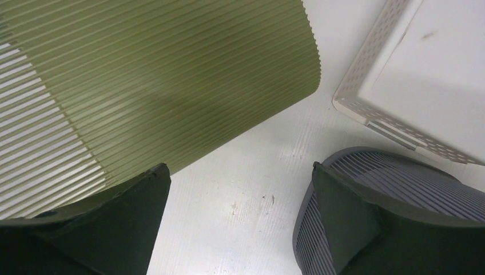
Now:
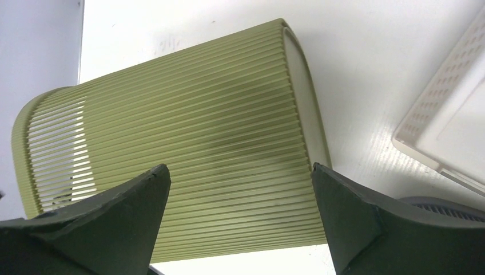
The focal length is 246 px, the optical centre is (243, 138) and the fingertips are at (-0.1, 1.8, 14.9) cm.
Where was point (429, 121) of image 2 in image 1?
[364, 76]
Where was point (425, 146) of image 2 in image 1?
[365, 94]
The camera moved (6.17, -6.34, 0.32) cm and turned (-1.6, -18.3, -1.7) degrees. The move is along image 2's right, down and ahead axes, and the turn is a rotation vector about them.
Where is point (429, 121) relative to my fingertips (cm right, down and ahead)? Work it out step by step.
In image 1: (364, 76)
Lens distortion: small
Without the rotation = (364, 76) rotated by (1.6, 18.3, 1.7) degrees = (489, 57)
Shift in y = 57 - 121 = -64 px
Pixels from centre = 57 - 138 = -81 px
Depth = (focal length × move down - pixels from centre × move ahead) / shift = (246 × (-6.34) - (-81) × 0.32) / (-64) = (-1559.64 - (-25.92)) / (-64) = -1533.72 / (-64) = 24.0 cm
Right of the camera ≈ 18.5 cm
Down from the camera ≈ -1.7 cm
Offset = (right, down, depth) - fingertips = (18.5, -1.7, 24.0) - (-0.1, 1.8, 14.9) = (18.6, -3.5, 9.1) cm
Between the fingers? no
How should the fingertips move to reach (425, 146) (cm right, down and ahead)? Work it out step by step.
In image 1: (365, 94)
Lens distortion: small
Without the rotation = (365, 94) rotated by (1.6, 18.3, 1.7) degrees = (489, 80)
Shift in y = 80 - 146 = -66 px
Pixels from centre = 80 - 138 = -58 px
Depth = (focal length × move down - pixels from centre × move ahead) / shift = (246 × (-6.34) - (-58) × 0.32) / (-66) = (-1559.64 - (-18.56)) / (-66) = -1541.08 / (-66) = 23.3 cm
Right of the camera ≈ 17.6 cm
Down from the camera ≈ 0.8 cm
Offset = (right, down, depth) - fingertips = (17.6, 0.8, 23.3) - (-0.1, 1.8, 14.9) = (17.7, -1.0, 8.4) cm
Between the fingers? no
